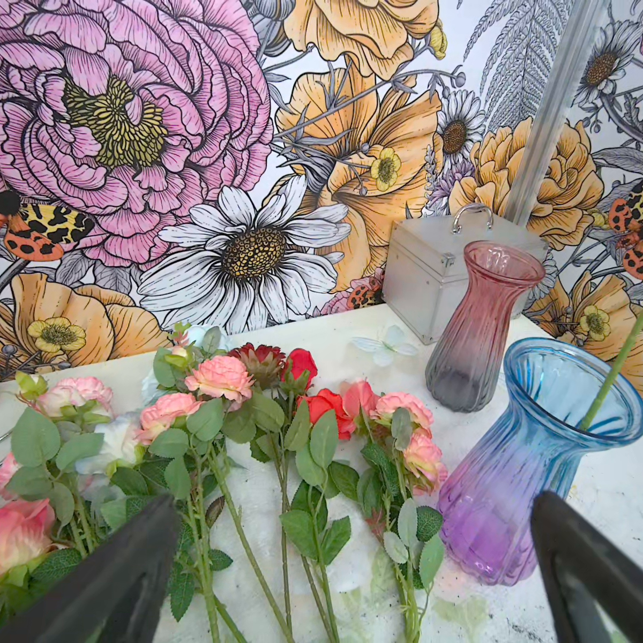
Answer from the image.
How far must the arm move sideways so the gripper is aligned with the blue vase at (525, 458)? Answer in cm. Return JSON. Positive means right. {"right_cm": 13.5}
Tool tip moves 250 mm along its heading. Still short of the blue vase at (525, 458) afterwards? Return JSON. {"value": false}
